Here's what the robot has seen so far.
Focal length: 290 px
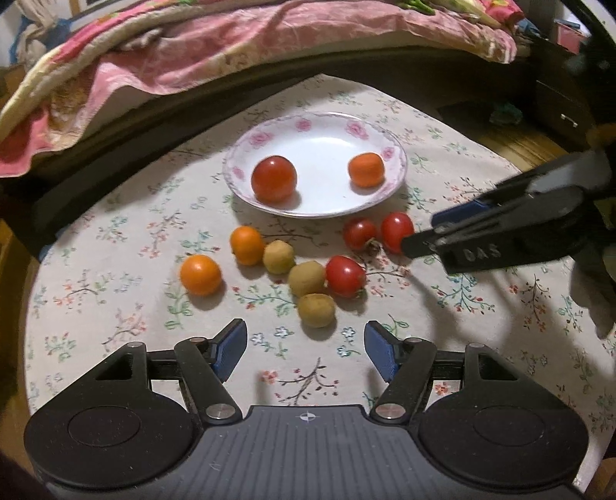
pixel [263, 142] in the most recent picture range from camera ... 31.0 cm
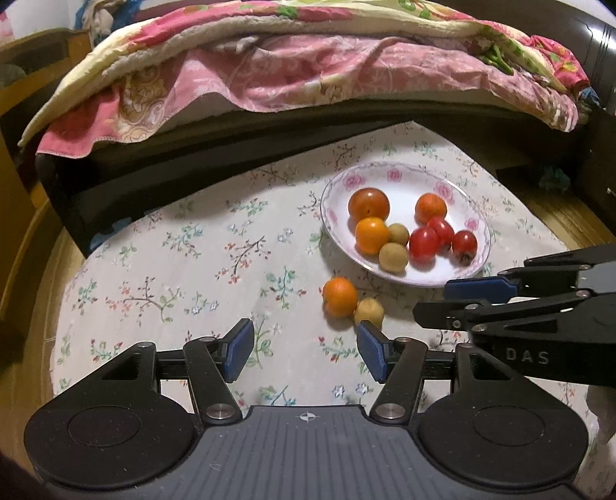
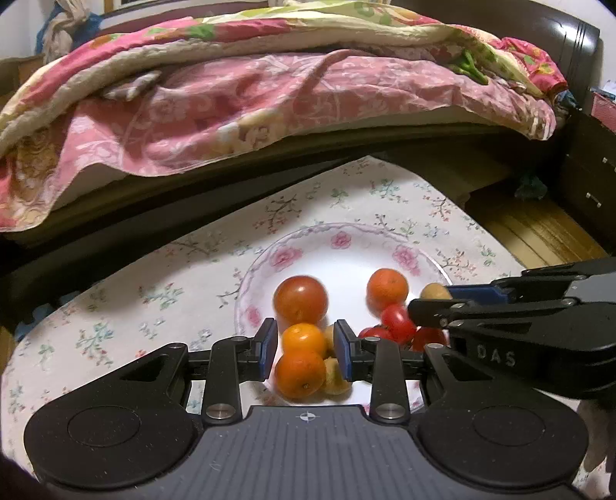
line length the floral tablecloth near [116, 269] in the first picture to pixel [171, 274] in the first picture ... 7.1 cm
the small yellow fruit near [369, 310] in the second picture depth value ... 21.7 cm
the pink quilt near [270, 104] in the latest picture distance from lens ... 24.4 cm
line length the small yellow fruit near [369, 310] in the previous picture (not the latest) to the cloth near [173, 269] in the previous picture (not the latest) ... 18.5 cm
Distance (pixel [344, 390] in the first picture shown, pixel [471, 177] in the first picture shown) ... 27.6 cm
